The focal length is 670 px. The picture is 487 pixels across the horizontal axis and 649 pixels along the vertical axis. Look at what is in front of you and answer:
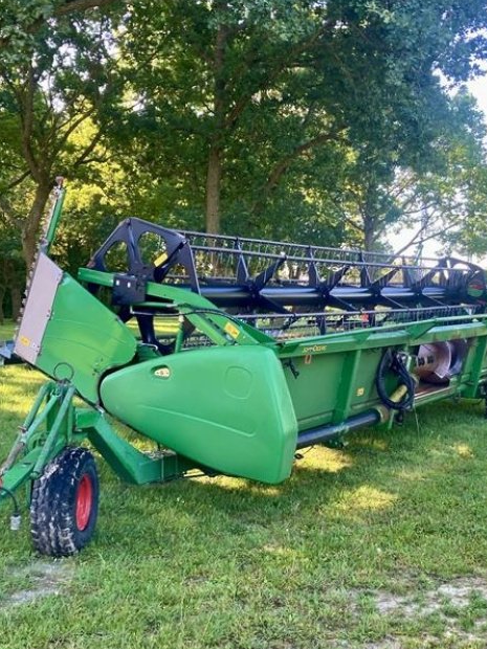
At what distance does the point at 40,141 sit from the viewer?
16.0 m

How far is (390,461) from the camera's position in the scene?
18.2ft

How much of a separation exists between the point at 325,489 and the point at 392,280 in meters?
4.03

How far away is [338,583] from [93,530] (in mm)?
1378

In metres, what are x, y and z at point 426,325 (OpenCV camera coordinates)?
(1.51, 0.00, 5.46)

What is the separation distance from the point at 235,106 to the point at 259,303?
28.7 feet

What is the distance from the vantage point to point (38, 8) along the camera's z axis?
270 inches

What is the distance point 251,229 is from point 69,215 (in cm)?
809

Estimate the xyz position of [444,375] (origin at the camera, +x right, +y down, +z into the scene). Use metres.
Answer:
(2.00, 0.51, 6.58)

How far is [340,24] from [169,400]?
814cm

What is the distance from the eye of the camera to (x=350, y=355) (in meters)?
4.69

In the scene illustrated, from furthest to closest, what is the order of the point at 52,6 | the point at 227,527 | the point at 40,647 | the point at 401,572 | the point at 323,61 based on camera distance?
the point at 323,61 > the point at 52,6 > the point at 227,527 > the point at 401,572 > the point at 40,647

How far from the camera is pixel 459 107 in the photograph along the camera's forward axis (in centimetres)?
1252

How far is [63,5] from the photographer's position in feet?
27.2

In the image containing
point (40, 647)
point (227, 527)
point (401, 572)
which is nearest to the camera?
point (40, 647)

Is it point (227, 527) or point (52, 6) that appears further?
point (52, 6)

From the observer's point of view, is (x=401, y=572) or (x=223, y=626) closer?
(x=223, y=626)

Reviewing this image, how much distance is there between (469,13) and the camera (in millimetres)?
9204

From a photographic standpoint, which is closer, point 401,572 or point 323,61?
point 401,572

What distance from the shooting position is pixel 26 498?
3849 millimetres

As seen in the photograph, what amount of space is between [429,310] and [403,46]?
3538mm

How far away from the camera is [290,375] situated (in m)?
4.10

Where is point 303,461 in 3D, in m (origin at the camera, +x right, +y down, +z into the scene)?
(0.50, 1.14, 5.50)
